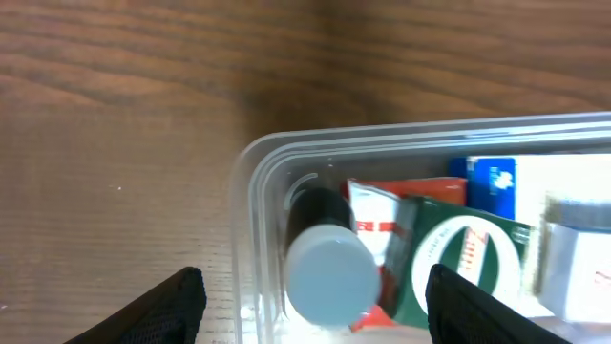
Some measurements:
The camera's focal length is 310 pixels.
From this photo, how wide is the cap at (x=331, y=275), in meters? roughly 0.031m
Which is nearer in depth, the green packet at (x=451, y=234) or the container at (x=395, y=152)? The green packet, it seems.
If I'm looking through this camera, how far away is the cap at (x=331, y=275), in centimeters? Its depth is about 9.9cm.
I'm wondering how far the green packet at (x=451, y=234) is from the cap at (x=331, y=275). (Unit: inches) 3.5in or so.
